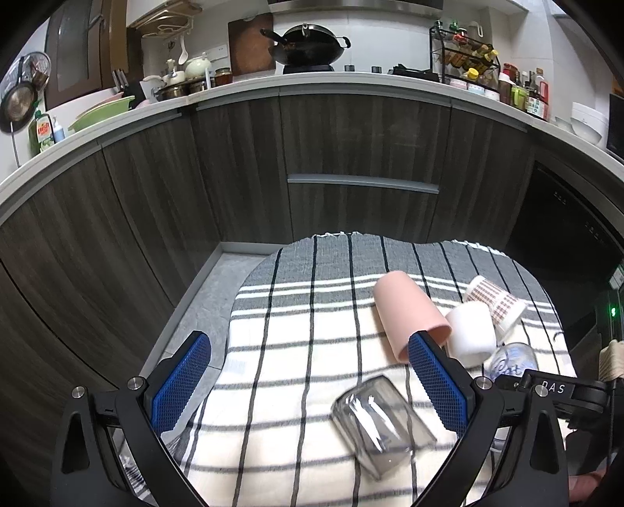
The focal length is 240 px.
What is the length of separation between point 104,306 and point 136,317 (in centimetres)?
14.6

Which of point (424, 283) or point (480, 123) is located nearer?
point (424, 283)

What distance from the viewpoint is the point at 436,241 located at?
3.087 ft

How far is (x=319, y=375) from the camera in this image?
260 mm

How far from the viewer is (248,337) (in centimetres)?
30.4

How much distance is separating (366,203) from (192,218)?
717mm

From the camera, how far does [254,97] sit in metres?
0.683

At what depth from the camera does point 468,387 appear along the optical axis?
0.203ft

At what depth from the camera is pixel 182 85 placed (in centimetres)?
95.1

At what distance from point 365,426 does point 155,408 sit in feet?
0.579

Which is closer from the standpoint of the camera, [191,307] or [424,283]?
[424,283]

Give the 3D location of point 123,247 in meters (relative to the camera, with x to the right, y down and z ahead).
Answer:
(-0.555, -0.053, 0.559)

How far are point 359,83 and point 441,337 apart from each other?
0.760 m

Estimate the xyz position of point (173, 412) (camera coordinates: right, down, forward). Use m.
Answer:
(-0.050, 0.054, 0.065)

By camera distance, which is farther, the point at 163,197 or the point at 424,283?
the point at 163,197

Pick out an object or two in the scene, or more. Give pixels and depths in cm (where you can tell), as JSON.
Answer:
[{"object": "smoky clear glass", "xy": [382, 421]}, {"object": "grey floor strip", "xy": [195, 312], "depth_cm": 94.3}, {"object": "striped cloth", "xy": [296, 351], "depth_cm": 28.6}, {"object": "pink cup", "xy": [410, 316], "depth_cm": 24.1}, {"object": "counter", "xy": [234, 90], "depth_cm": 65.0}]

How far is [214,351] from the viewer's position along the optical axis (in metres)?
0.805

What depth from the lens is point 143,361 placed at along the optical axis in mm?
641
